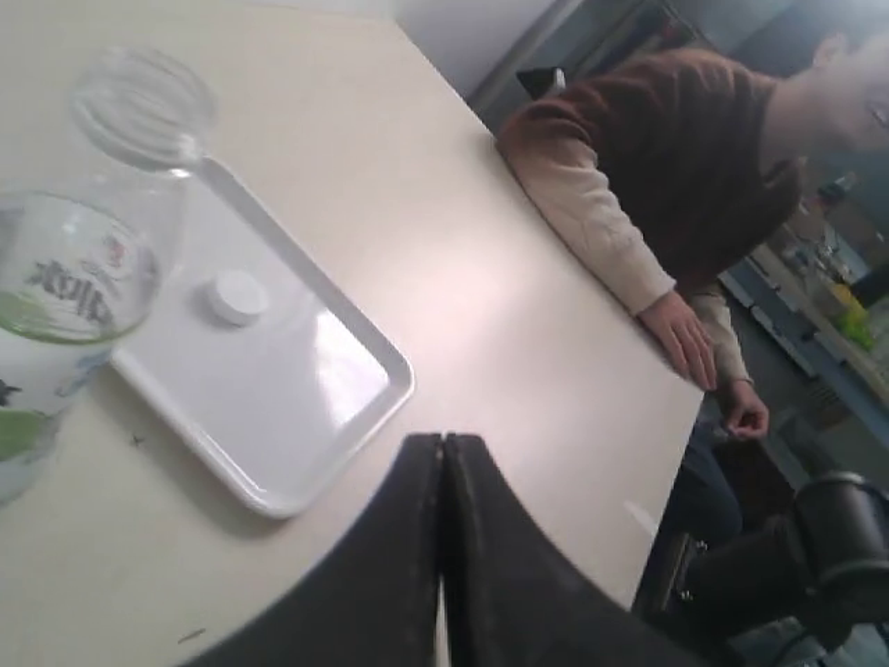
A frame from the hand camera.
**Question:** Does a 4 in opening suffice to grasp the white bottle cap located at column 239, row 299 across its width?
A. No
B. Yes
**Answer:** B

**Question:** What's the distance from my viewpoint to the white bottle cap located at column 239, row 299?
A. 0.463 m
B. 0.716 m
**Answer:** A

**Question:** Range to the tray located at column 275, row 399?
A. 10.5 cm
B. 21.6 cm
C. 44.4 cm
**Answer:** C

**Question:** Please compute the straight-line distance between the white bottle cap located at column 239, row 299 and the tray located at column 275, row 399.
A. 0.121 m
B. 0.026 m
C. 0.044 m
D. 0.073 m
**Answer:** D

